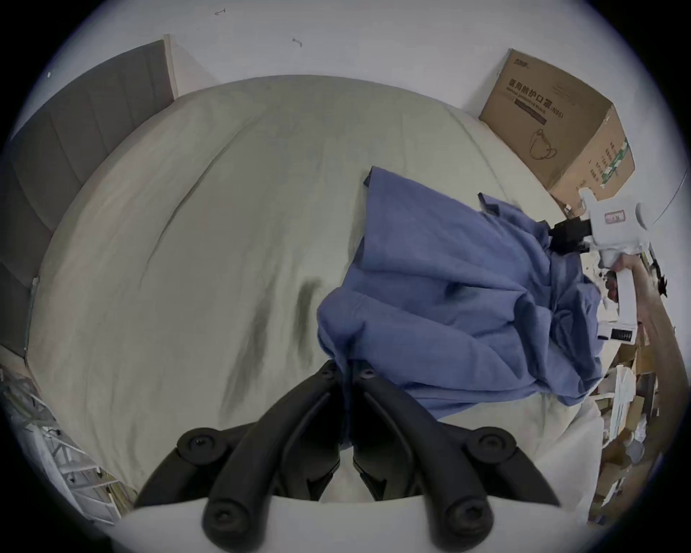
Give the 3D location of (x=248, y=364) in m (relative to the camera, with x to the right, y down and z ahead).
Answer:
(-0.068, 0.061, 0.123)

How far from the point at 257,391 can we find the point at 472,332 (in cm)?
18.4

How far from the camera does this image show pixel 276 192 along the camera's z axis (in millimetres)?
199

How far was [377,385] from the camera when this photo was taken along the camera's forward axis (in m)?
0.079

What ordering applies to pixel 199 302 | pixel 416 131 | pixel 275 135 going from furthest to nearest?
pixel 416 131 → pixel 275 135 → pixel 199 302

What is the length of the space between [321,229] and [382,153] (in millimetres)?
180

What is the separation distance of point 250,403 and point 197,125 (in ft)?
1.657

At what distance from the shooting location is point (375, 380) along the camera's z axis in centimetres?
8.3

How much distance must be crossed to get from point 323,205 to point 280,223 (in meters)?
0.048

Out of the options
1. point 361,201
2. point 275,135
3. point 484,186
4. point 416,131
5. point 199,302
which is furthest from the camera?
point 416,131

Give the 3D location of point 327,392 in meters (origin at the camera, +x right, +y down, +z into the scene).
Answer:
(-0.008, 0.049, 0.078)

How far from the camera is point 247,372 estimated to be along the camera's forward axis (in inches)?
4.77

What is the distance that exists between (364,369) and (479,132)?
841 millimetres

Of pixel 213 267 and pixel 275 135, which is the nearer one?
pixel 213 267

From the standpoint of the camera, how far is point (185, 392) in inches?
4.07

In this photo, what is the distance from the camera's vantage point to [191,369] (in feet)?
0.368

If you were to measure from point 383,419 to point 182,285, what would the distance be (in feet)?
0.580

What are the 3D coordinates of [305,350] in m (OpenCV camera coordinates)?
(-0.028, 0.051, 0.135)

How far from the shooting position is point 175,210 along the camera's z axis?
0.171m

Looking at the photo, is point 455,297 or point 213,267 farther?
point 455,297

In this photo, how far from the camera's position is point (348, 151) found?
0.255m

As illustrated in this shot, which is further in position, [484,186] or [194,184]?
[484,186]

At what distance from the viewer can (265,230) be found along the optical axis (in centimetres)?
17.4
